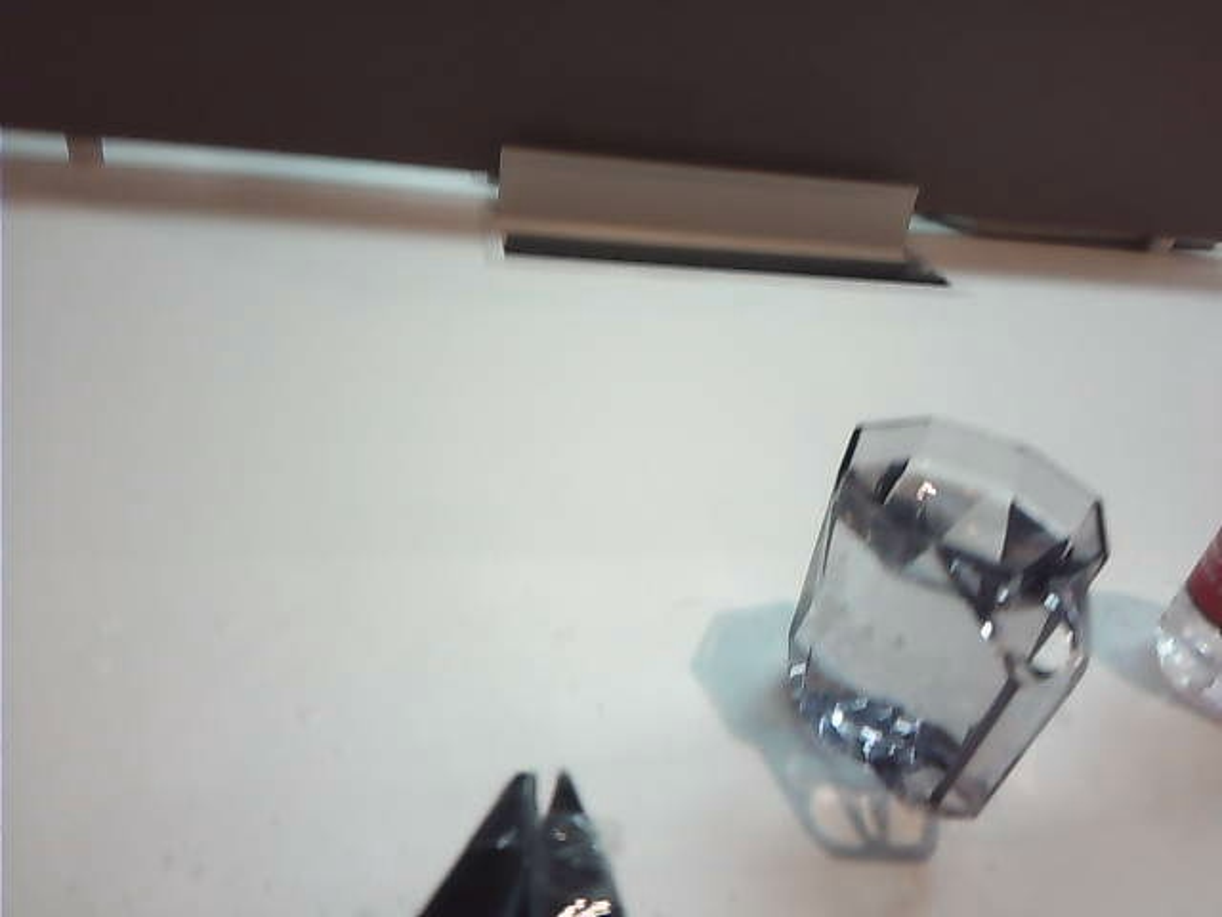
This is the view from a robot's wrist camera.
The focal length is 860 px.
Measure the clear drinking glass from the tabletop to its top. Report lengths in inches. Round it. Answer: approximately 4 inches
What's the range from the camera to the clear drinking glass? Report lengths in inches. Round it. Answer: approximately 9 inches
